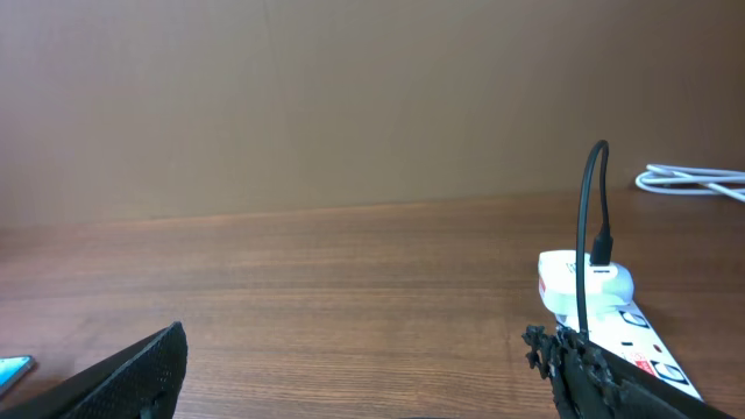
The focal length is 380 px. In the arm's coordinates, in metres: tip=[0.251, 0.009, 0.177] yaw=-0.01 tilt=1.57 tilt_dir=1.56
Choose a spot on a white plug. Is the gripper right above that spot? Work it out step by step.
White plug: pixel (609, 283)
Spot straight below the gripper: below the image
Error right in the image ≈ 0.182 m
Error up in the image ≈ 0.186 m
Image right, in the arm's axes = (cos(yaw), sin(yaw)) = (cos(-0.01), sin(-0.01)) = (1.000, -0.010)
Image up, in the arm's axes = (-sin(yaw), cos(yaw)) = (0.010, 1.000)
Move = error right × image right + error up × image up = 0.182 × (1.000, -0.010) + 0.186 × (0.010, 1.000) = (0.184, 0.184) m
New position = tip + move = (0.251, 0.009) + (0.184, 0.184) = (0.435, 0.193) m
Distance to move = √(0.184² + 0.184²) = 0.260 m
Lined up (within 0.02 m)? 0.260 ≥ 0.02, so no
